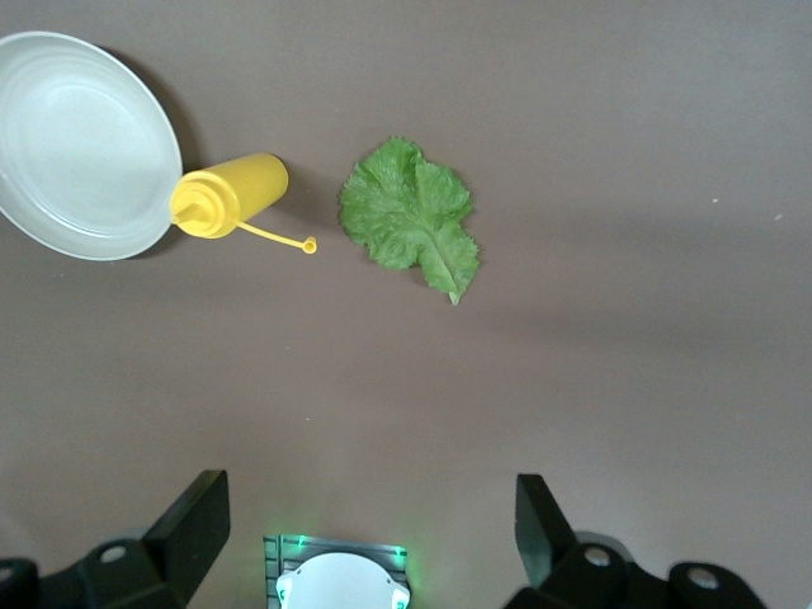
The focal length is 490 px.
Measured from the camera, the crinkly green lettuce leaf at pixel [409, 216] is 464 millimeters away.
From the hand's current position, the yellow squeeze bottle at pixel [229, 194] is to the left.
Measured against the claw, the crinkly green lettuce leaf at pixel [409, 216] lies right.
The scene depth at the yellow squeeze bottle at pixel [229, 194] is 337 millimeters.
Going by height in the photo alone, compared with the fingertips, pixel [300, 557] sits lower.
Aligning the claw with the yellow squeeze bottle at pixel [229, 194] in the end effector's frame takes 112 millimeters left and 116 millimeters up.
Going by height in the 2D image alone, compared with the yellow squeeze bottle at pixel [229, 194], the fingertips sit lower.
